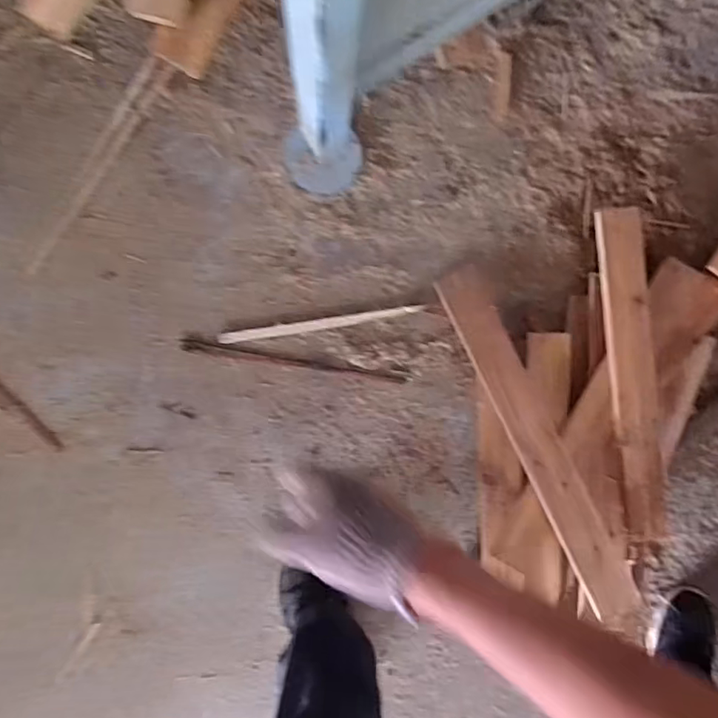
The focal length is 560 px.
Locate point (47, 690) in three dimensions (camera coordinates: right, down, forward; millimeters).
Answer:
(-494, 524, 884)

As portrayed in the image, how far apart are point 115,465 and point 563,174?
83.7 cm

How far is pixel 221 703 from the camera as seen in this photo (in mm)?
926

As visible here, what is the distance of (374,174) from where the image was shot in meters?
0.853

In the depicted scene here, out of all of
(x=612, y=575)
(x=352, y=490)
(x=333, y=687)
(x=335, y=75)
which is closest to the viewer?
(x=352, y=490)

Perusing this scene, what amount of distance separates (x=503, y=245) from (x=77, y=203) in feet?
2.119

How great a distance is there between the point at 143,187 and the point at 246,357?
11.57 inches

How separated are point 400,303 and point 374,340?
0.231 feet

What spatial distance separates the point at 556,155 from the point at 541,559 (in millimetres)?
618

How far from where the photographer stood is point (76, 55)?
2.606ft

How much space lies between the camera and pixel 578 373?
86.6cm

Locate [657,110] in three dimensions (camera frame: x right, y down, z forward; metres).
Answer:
(0.471, -0.392, 0.881)

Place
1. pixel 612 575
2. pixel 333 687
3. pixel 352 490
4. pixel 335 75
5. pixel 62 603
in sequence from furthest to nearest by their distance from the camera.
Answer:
1. pixel 62 603
2. pixel 612 575
3. pixel 333 687
4. pixel 335 75
5. pixel 352 490

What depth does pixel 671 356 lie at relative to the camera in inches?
34.10

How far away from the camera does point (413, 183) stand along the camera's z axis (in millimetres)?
862

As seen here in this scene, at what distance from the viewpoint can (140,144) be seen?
2.696 ft

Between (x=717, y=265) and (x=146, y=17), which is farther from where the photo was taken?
(x=717, y=265)

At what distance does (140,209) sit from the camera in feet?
2.738

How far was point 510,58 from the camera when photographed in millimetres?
844

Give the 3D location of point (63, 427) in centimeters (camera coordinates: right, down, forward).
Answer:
(-44.6, 10.3, 84.3)

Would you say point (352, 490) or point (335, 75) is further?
point (335, 75)

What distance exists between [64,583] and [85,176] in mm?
627

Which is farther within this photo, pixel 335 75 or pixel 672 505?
pixel 672 505
